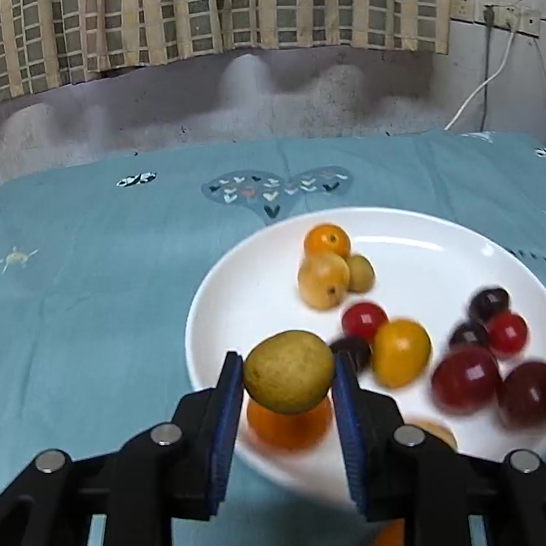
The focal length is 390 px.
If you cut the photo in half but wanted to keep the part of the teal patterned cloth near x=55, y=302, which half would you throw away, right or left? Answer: right
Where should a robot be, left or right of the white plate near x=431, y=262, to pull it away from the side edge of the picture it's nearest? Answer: left
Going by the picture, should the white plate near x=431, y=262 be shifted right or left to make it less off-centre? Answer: left
